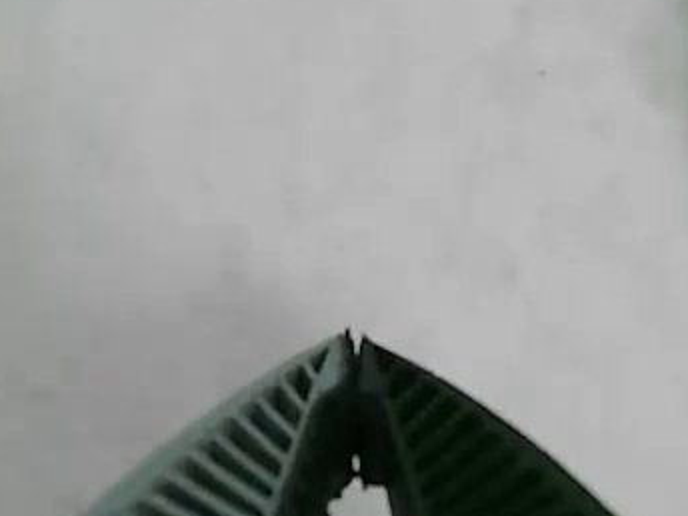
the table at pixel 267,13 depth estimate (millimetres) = 158
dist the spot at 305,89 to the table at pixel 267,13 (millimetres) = 15
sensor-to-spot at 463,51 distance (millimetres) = 152
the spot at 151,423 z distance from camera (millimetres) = 152
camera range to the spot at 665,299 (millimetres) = 146
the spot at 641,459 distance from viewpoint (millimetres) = 144
